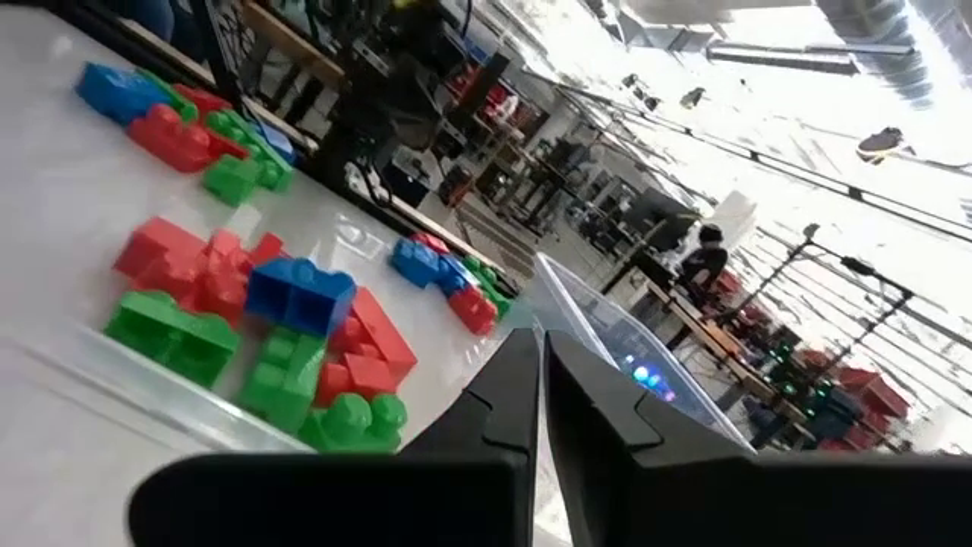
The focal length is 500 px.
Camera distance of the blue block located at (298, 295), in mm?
321 millimetres.

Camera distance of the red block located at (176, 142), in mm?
462 millimetres.

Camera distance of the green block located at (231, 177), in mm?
479 millimetres.

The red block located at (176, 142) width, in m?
0.039 metres.

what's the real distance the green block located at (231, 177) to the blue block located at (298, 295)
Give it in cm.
23.0 centimetres.

